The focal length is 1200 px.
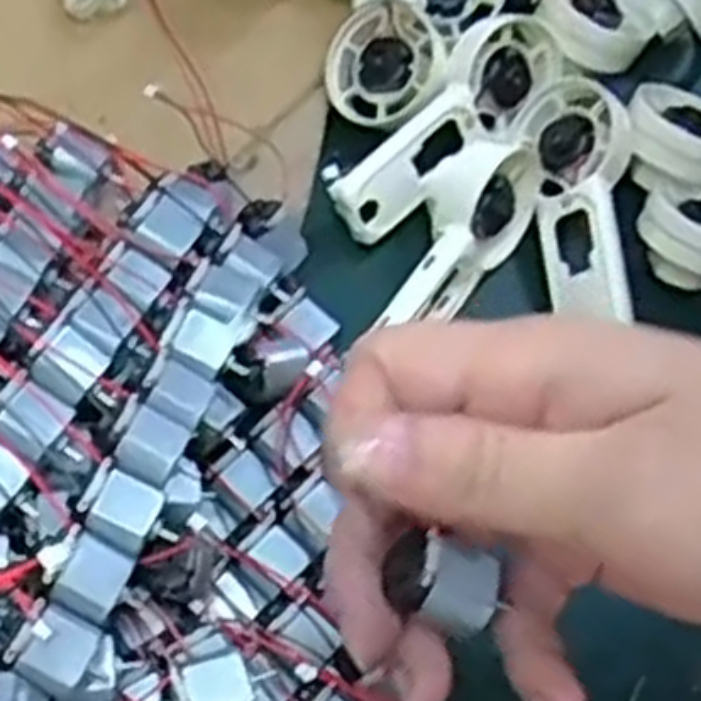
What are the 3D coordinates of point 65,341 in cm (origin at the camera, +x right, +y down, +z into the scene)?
(-7.7, -0.3, 32.1)

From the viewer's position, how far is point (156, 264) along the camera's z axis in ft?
1.142

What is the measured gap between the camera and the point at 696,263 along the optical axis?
0.397 m

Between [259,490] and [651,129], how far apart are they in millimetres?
175

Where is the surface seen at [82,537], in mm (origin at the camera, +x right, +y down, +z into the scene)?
(-67, 46, 289)

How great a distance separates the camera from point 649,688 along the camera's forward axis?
1.165ft

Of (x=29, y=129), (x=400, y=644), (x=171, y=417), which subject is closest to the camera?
(x=400, y=644)

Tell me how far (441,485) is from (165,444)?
90 mm

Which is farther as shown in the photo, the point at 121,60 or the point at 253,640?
the point at 121,60

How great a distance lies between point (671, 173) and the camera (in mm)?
413

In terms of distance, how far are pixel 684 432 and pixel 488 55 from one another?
214mm

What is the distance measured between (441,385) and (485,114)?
0.612 ft

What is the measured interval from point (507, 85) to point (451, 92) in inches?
0.90

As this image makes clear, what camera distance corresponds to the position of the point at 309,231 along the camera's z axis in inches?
16.35

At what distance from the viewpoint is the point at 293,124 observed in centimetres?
42.8

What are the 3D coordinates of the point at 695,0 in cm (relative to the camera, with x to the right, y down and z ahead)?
(11.4, -11.5, 43.6)

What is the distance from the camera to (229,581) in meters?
0.342

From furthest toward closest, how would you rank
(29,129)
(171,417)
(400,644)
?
1. (29,129)
2. (171,417)
3. (400,644)

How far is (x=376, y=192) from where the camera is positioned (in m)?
0.404

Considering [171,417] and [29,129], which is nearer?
[171,417]

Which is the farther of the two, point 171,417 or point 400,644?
point 171,417

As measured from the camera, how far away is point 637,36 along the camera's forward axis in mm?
448

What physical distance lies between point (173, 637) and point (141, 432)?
0.189 feet
